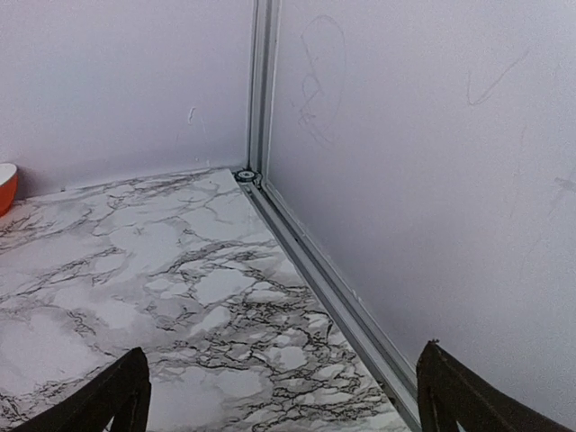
> the surface at (60, 336) further than 4 inches from cam
Reply YES or NO.
YES.
> For this photo, is the surface at (80, 218) or the surface at (280, 214) closer to the camera? Use a full sentence.
Measured from the camera, the closer of the surface at (80, 218) and the surface at (280, 214) is the surface at (80, 218).
> I want to know how far the surface at (158, 183) is from the surface at (297, 250). Measure in inches. Use a full sentence.
The surface at (158, 183) and the surface at (297, 250) sit about 9.5 inches from each other.
> Seen from the camera, which is farther off, the surface at (297, 250) or the surface at (158, 183)? Use a full sentence.
Seen from the camera, of the surface at (297, 250) and the surface at (158, 183) the further one is the surface at (158, 183).
> Could you work out the distance between the surface at (280, 214) and the surface at (344, 409) (inches)? Use a full sentence.
The surface at (344, 409) lies at a distance from the surface at (280, 214) of about 11.8 inches.
> Please tell me the depth of the surface at (302, 182) as seen from the camera. Measure in inches. Use a full sentence.
The surface at (302, 182) appears at a camera distance of 16.9 inches.
> depth of the surface at (344, 409)
Measure in inches. Use a full sentence.
The surface at (344, 409) appears at a camera distance of 7.2 inches.
